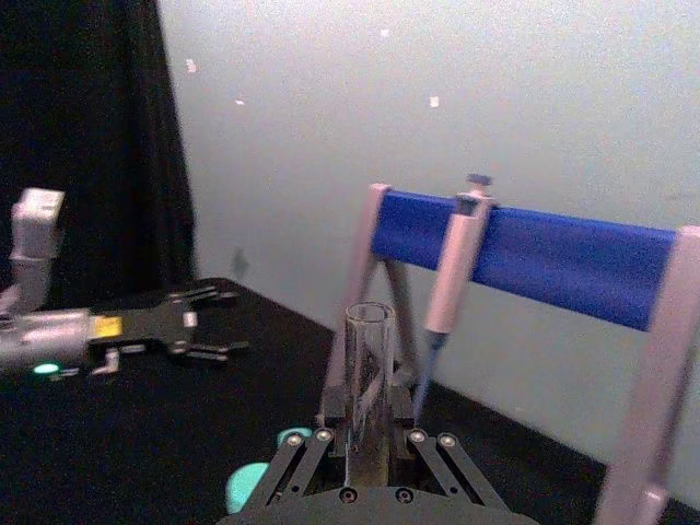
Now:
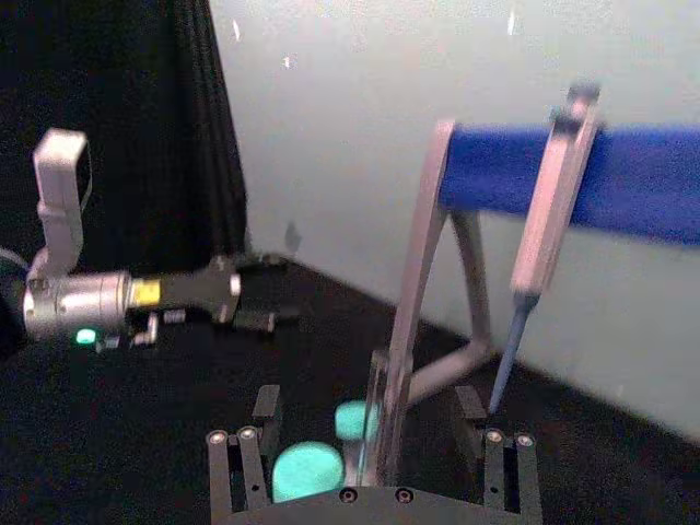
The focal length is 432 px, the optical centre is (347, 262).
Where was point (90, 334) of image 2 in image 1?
[50, 366]
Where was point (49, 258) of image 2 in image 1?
[18, 299]
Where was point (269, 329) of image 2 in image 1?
[222, 360]
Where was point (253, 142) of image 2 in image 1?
[203, 171]
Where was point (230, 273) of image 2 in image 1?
[185, 308]
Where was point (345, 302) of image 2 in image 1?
[288, 328]
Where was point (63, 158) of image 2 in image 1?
[43, 214]
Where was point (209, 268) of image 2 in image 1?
[166, 304]
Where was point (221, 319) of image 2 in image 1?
[177, 351]
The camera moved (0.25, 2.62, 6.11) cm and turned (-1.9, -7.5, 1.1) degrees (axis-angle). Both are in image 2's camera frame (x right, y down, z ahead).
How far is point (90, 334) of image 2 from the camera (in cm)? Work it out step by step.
Same point in image 1: (50, 366)
Lens distortion: small
With the camera's turn undone = (50, 366) rotated by (1.9, 7.5, -1.1) degrees = (130, 348)
Parallax in x = 130 − 90 = 40 px
Pixels from centre = 130 − 347 = -217 px
Depth = (focal length × move right − pixels from centre × move ahead) ÷ parallax = (432 × 0.25 − (-217) × 6.11) ÷ 40 = (108 − (-1325.87)) ÷ 40 = 1433.87 ÷ 40 = 35.8 cm
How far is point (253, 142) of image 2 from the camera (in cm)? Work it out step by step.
Same point in image 1: (203, 171)
Lens distortion: small
With the camera's turn undone = (203, 171) rotated by (1.9, 7.5, -1.1) degrees = (261, 161)
Parallax in y = 161 − 142 = 19 px
Pixels from centre = 161 − 262 = -101 px
Depth = (focal length × move down − pixels from centre × move ahead) ÷ parallax = (432 × 2.62 − (-101) × 6.11) ÷ 19 = (1131.84 − (-617.11)) ÷ 19 = 1748.95 ÷ 19 = 92.0 cm
